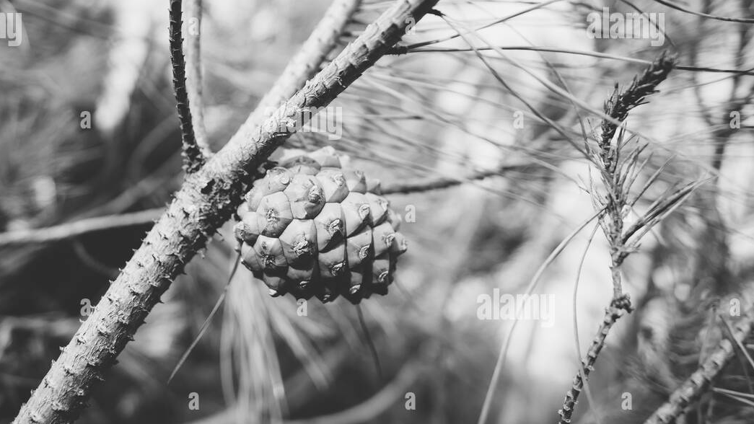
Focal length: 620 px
Teleop here, how wide is the pine cone so I can set the jaws, in centimeters?
Answer: 6.1
Camera distance of the pine cone, in centimeters?
Answer: 25.3
